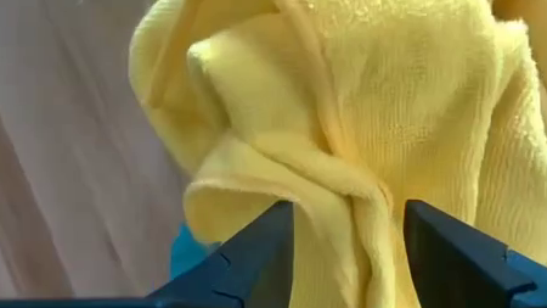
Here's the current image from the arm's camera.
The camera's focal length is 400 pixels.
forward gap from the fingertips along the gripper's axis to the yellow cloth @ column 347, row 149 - 1.4 centimetres
